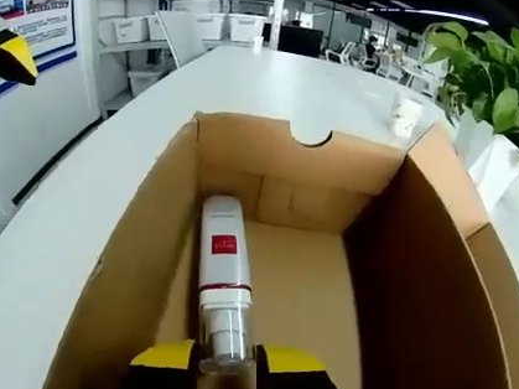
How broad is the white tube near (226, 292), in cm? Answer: 2.6 cm
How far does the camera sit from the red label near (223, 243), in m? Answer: 0.154 m
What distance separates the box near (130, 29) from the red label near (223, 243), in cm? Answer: 228.3 cm
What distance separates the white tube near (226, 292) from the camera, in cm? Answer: 13.1 cm
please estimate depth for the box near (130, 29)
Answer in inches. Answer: 62.6 in
